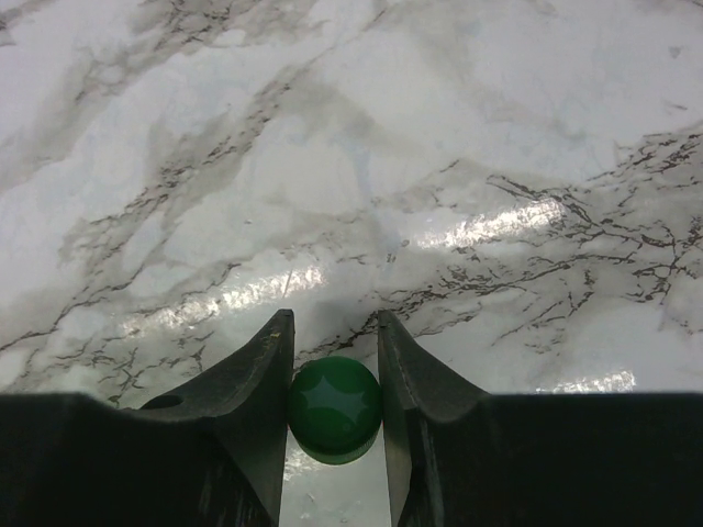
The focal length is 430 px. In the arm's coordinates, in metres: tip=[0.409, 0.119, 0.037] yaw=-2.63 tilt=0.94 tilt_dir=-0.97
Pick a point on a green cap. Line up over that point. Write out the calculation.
Green cap: pixel (335, 406)
Going straight down, the gripper lands at: (345, 319)
Gap right in the picture ≈ 0.004 m
Gap up in the picture ≈ -0.022 m
Picture right, in the arm's axes = (cos(yaw), sin(yaw)) = (cos(-2.63), sin(-2.63)) = (-0.872, -0.490)
Picture up, in the arm's axes = (-sin(yaw), cos(yaw)) = (0.490, -0.872)
Move = gap right · picture right + gap up · picture up = 0.004 · (-0.872, -0.490) + (-0.022) · (0.490, -0.872) = (-0.014, 0.017) m
Goal = tip + move = (0.409, 0.119) + (-0.014, 0.017) = (0.395, 0.136) m
Length of the move = √((-0.014)² + 0.017²) = 0.022 m
Lined up before the move (within 0.02 m)? 0.022 ≥ 0.02, so no
